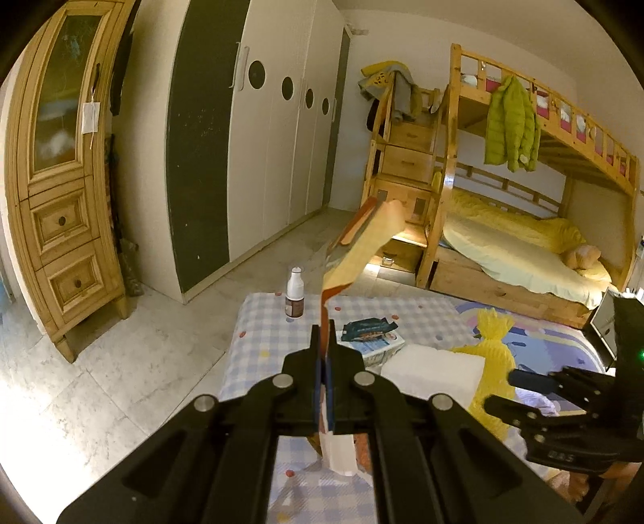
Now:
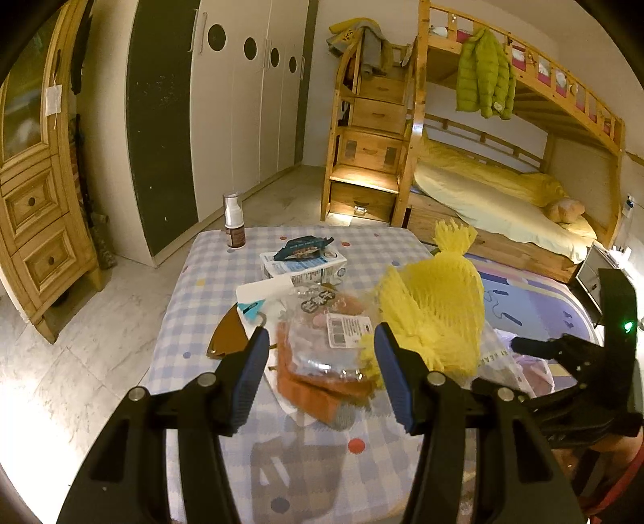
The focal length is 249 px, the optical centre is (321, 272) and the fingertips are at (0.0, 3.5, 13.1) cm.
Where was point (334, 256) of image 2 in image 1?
[394, 338]
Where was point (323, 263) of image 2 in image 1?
[386, 345]
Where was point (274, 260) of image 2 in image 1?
[341, 341]
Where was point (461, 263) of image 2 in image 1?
[501, 349]
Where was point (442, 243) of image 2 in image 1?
[485, 331]
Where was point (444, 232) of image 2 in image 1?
[487, 321]
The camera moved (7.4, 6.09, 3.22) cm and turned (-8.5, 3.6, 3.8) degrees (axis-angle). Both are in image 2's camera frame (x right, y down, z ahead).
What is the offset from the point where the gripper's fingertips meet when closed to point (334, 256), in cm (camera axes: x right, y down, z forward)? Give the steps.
In image 1: (394, 338)
Lens distortion: too large to triangulate
Estimated depth ≈ 34.2 cm
Right of the camera = (x - centre x) · depth / focal length = (334 - 321) · 34.2 / 249 = 1.8 cm
Down from the camera = (y - centre y) · depth / focal length = (256 - 272) · 34.2 / 249 = -2.2 cm
Offset = (right, down, depth) - fingertips = (1.8, -2.2, 34.2) - (0.0, 3.5, 13.1) = (1.8, -5.7, 21.1) cm
Between the fingers? no
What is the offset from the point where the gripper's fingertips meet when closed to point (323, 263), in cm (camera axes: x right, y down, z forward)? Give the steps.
In image 1: (386, 345)
Lens distortion: too large to triangulate
Estimated depth ≈ 32.9 cm
Right of the camera = (x - centre x) · depth / focal length = (323 - 321) · 32.9 / 249 = 0.3 cm
Down from the camera = (y - centre y) · depth / focal length = (263 - 272) · 32.9 / 249 = -1.2 cm
Offset = (right, down, depth) - fingertips = (0.3, -1.2, 32.9) - (0.0, 3.5, 13.1) = (0.3, -4.7, 19.8) cm
Between the fingers? no
